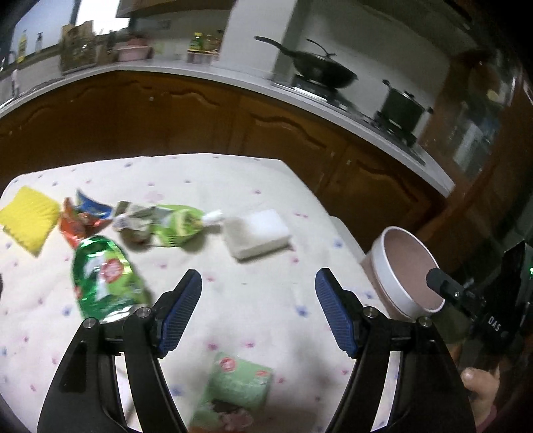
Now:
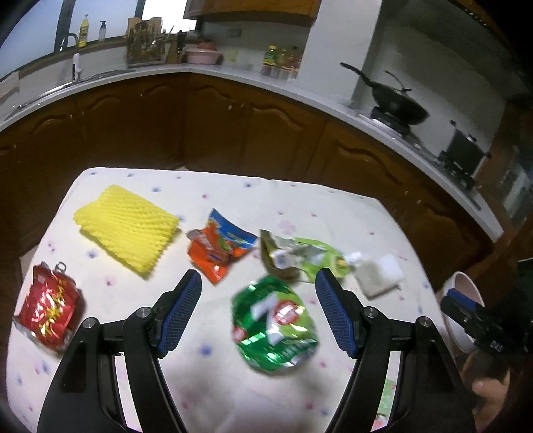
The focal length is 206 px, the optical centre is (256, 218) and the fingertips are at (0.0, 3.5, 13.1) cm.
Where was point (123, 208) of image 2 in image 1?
[26, 203]
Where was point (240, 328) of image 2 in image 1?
[79, 287]
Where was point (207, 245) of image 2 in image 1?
[68, 219]
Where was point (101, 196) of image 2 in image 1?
[15, 198]
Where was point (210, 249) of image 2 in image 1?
[70, 222]
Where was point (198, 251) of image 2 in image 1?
[65, 226]
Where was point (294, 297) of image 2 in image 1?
[119, 256]
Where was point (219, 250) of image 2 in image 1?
[75, 221]
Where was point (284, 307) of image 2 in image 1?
[111, 265]
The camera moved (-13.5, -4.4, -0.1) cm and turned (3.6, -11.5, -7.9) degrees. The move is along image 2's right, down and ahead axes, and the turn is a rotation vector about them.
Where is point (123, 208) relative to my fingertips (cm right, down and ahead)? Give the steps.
In image 1: (26, 203)
Lens distortion: too large to triangulate
Depth ~ 23.1 cm
Right of the camera ~ -17.7 cm
Down from the camera ~ -1.4 cm
Offset = (right, down, depth) - fingertips = (-17.7, -1.4, 23.1) - (0.0, 3.5, 13.1) = (-17.7, -4.9, 10.0) cm
Between the fingers? no
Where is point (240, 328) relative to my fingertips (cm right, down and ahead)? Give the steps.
In image 1: (79, 287)
Lens distortion: too large to triangulate
Depth ~ 16.1 cm
Right of the camera ~ -1.4 cm
Down from the camera ~ 9.6 cm
Offset = (right, down, depth) - fingertips = (-1.4, 9.6, 16.1) - (0.0, 3.5, 13.1) = (-1.4, 6.1, 3.0) cm
Between the fingers? no
